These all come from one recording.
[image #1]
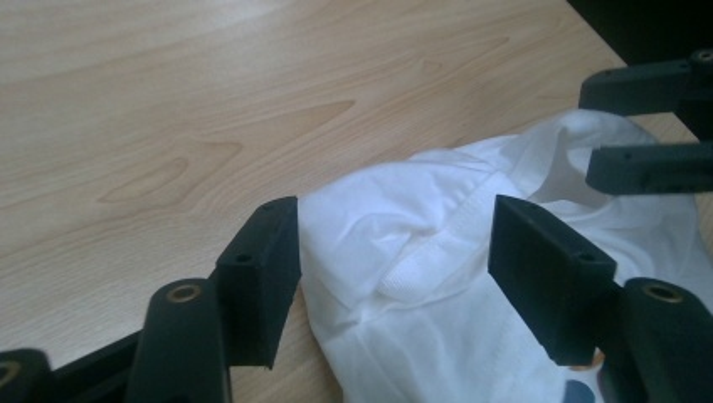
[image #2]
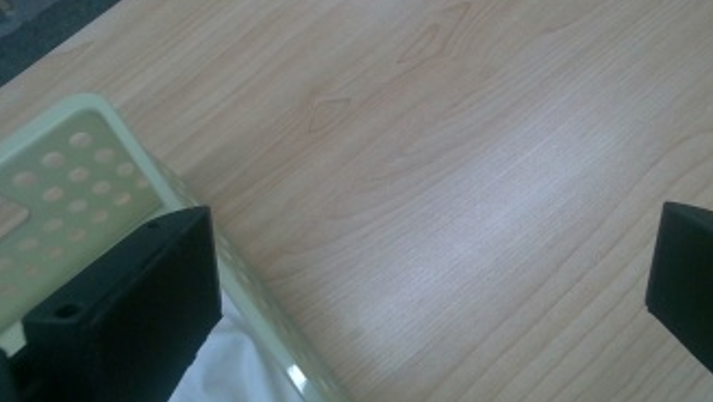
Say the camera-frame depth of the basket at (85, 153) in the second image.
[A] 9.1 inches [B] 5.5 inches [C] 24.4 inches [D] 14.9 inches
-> [A] 9.1 inches
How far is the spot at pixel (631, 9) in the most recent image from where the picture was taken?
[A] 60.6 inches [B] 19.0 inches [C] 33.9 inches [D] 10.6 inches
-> [D] 10.6 inches
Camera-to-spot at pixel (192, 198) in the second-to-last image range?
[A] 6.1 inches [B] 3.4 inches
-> [A] 6.1 inches
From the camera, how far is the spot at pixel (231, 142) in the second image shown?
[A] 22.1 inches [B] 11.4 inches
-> [B] 11.4 inches
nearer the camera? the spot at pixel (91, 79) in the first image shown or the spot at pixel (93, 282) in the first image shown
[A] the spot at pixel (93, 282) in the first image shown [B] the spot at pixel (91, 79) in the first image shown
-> [A] the spot at pixel (93, 282) in the first image shown
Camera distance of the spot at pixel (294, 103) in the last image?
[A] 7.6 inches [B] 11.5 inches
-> [B] 11.5 inches
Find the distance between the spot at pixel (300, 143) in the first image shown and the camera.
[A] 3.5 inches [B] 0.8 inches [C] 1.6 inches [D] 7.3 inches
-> [D] 7.3 inches
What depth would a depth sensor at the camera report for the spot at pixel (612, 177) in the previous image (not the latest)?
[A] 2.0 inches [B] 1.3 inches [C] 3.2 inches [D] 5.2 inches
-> [D] 5.2 inches
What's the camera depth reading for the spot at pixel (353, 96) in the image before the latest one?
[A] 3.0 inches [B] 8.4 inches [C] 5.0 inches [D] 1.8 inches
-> [B] 8.4 inches
